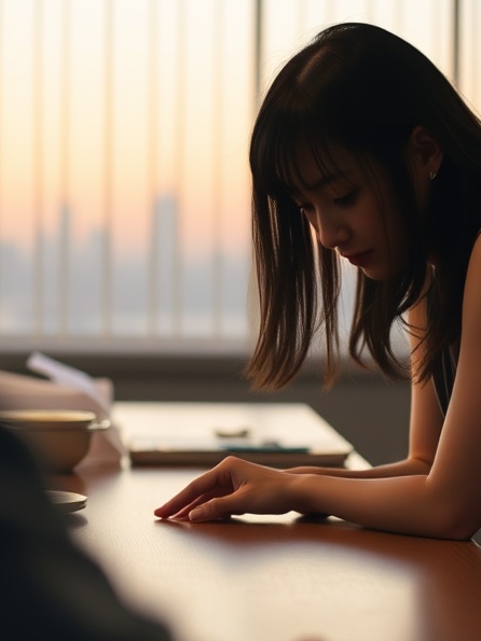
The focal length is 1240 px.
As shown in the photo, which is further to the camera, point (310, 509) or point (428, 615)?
point (310, 509)

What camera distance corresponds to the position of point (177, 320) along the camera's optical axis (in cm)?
471

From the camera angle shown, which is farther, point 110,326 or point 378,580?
point 110,326

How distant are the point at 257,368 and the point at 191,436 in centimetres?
60

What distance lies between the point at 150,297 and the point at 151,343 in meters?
0.17

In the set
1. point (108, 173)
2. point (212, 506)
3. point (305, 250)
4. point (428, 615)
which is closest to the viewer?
point (428, 615)

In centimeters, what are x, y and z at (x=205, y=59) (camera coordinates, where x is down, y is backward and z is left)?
(-97, -469, 13)

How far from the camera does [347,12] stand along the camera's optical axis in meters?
4.71

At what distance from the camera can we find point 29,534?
1.18ft

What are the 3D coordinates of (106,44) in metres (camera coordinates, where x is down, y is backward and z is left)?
(-1.02, -4.67, 0.49)

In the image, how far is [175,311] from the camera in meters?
4.71

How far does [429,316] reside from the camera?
1566mm

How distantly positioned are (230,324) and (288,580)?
3636 mm

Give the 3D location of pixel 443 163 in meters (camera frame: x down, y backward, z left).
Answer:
(-0.20, -1.56, -0.26)

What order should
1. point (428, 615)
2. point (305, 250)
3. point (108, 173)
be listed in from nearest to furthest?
point (428, 615), point (305, 250), point (108, 173)

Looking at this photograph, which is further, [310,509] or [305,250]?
[305,250]

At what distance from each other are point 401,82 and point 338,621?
792 mm

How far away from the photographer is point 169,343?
4.70m

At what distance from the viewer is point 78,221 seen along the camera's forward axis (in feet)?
15.3

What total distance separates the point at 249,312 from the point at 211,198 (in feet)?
1.48

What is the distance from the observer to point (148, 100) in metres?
4.67

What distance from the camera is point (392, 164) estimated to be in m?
1.53

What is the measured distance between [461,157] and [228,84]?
325 centimetres
